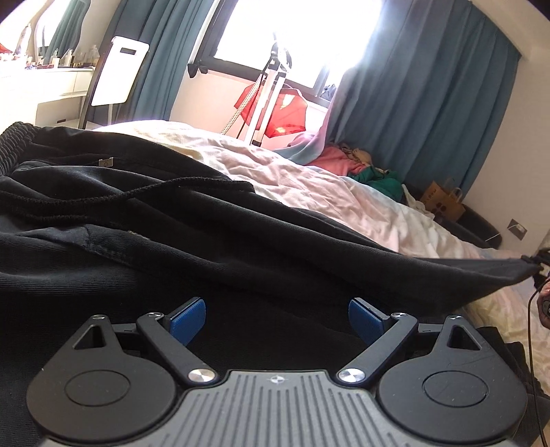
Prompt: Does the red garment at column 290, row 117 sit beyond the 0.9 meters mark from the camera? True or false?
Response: True.

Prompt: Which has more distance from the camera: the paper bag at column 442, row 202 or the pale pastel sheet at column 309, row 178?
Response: The paper bag.

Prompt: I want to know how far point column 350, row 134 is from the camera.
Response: 1.53 meters.

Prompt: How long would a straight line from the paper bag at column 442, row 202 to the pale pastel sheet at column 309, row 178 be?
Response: 1.48 meters.

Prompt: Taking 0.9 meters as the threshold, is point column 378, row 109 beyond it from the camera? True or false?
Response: True.

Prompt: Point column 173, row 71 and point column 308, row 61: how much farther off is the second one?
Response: 0.20 meters.

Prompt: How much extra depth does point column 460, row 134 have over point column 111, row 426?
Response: 1.49 meters.

